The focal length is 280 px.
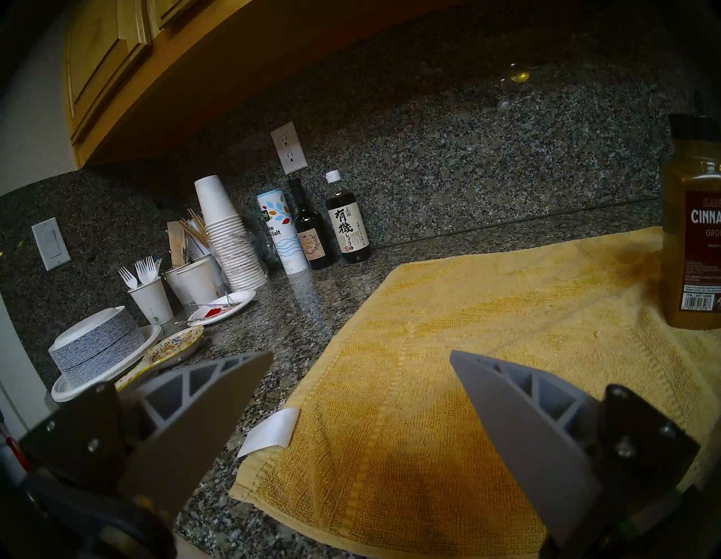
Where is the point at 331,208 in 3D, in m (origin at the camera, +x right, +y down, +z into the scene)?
(-0.060, -0.156, 0.589)

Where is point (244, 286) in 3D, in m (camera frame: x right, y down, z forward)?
(-0.286, 0.016, 0.664)

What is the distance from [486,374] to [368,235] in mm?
611

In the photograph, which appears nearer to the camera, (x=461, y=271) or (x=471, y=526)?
(x=471, y=526)

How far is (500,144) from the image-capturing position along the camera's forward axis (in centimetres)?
50.9

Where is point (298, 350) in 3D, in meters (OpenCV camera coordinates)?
(-0.075, 0.087, 0.338)

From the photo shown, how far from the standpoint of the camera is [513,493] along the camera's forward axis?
122 mm

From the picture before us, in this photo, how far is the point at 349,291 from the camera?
47.2 cm

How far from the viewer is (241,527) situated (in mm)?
145

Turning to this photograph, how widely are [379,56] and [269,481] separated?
69.3 centimetres

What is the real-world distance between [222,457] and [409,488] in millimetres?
157

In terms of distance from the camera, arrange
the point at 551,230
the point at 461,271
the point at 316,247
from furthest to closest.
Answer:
the point at 316,247
the point at 551,230
the point at 461,271

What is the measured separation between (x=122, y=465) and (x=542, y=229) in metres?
0.594

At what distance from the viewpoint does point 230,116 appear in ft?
2.165

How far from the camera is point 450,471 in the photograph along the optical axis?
147 millimetres

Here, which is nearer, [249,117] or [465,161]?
[465,161]

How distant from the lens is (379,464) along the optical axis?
16.5 cm

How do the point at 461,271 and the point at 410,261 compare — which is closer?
the point at 461,271

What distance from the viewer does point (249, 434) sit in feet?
0.717

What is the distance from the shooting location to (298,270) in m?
0.696

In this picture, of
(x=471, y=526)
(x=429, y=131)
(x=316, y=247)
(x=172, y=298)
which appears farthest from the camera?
(x=172, y=298)

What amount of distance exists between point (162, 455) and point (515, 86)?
0.669m
